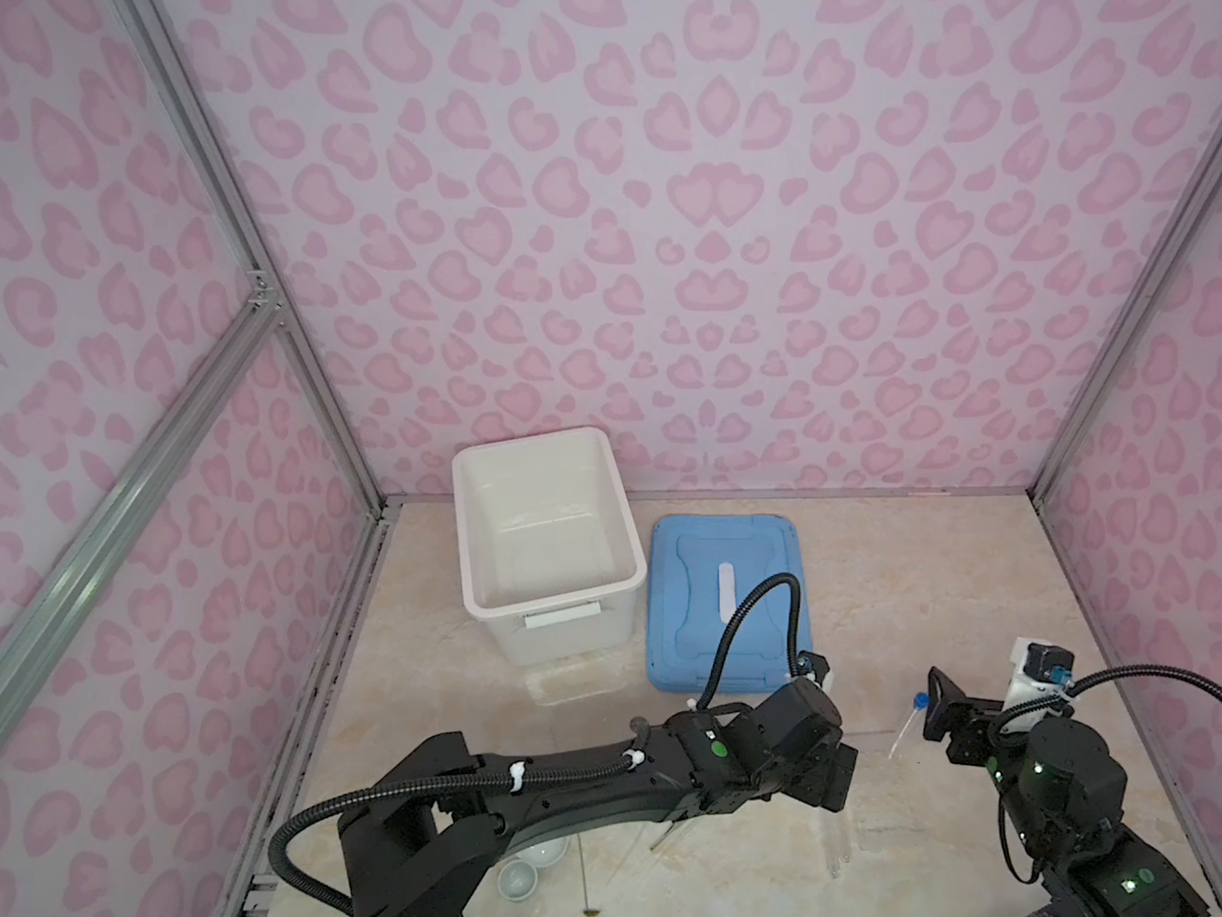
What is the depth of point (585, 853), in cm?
85.1
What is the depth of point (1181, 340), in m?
0.937
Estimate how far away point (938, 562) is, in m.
1.141
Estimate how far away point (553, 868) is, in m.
0.827
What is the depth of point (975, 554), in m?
1.148
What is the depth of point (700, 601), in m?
1.074
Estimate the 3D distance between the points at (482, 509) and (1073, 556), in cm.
99.6
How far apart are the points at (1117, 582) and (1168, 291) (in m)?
0.420
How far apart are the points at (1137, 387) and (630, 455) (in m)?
0.780
